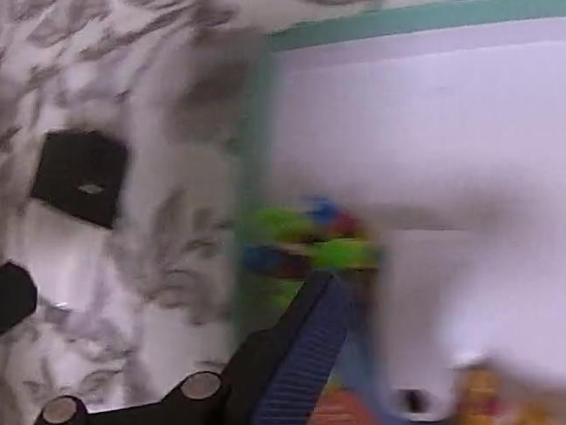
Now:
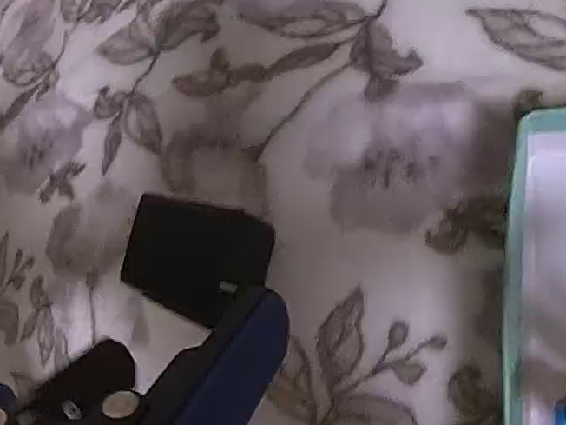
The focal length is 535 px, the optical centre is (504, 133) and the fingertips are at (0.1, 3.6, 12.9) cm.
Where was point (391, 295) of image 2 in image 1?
[201, 190]
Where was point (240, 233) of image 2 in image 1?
[99, 147]
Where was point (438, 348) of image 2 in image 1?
[228, 228]
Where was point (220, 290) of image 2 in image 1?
[82, 191]
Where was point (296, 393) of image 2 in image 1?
[138, 271]
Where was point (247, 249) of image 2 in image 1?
[108, 159]
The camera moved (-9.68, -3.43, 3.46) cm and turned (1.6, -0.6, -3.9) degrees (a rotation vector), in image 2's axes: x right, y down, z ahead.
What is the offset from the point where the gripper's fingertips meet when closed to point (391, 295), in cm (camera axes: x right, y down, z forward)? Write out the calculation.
In image 1: (201, 190)
Lens distortion: too large to triangulate
Depth by eye ~ 17.6 cm
Right of the camera ~ -3.9 cm
Down from the camera ~ 5.6 cm
From the fingertips = (right, down, depth) - fingertips = (-3.9, 5.6, 17.6) - (0.1, 3.6, 12.9) = (-4.0, 2.0, 4.7) cm
Would the fingertips close on that exact spot? no
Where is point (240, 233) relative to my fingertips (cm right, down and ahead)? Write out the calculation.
In image 1: (99, 147)
Lens distortion: too large to triangulate
Depth by eye ~ 16.3 cm
Right of the camera ~ -8.9 cm
Down from the camera ~ 3.4 cm
From the fingertips = (right, down, depth) - fingertips = (-8.9, 3.4, 16.3) - (0.1, 3.6, 12.9) = (-9.0, -0.2, 3.4) cm
Would the fingertips close on that exact spot? no
